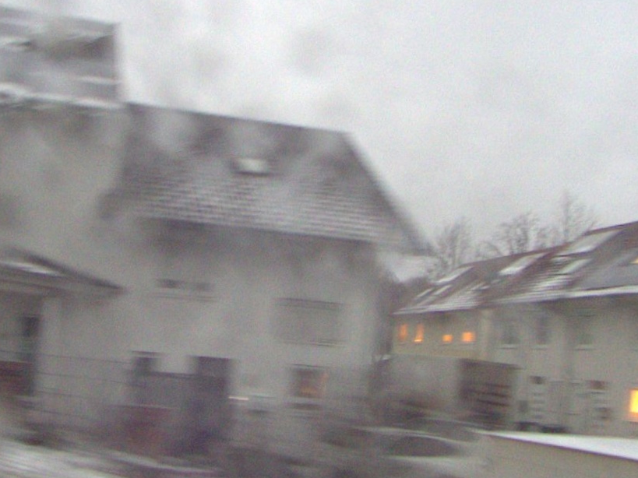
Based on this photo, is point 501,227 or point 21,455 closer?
point 21,455

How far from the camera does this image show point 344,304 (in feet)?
66.1

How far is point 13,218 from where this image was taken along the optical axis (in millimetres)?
17655

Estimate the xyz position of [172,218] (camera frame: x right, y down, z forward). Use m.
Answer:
(-3.53, -0.50, 18.38)

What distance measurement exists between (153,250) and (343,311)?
16.8 ft

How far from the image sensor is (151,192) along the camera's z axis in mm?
18994

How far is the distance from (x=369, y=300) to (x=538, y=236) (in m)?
52.2

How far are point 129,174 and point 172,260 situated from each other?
2514mm

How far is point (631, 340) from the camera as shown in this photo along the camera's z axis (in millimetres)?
30929

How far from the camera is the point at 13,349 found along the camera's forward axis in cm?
1732

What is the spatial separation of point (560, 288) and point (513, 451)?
2803cm

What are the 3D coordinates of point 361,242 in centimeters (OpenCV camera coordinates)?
(100, 12, 1943)

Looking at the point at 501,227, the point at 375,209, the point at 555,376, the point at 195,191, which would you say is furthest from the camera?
the point at 501,227

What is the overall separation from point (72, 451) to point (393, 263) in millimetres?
12789

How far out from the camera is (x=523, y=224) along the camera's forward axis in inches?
2742

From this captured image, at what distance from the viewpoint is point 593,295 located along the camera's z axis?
32179 mm

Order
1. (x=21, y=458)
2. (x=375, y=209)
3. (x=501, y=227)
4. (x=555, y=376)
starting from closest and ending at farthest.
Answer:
(x=21, y=458)
(x=375, y=209)
(x=555, y=376)
(x=501, y=227)

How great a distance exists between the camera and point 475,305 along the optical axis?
47.1 meters

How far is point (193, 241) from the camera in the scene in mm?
19065

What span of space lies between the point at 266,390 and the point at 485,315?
22702 mm

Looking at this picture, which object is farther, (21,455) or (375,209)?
(375,209)

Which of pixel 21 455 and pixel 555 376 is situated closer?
pixel 21 455

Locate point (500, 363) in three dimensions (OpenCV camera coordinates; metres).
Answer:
(7.29, 4.96, 32.33)
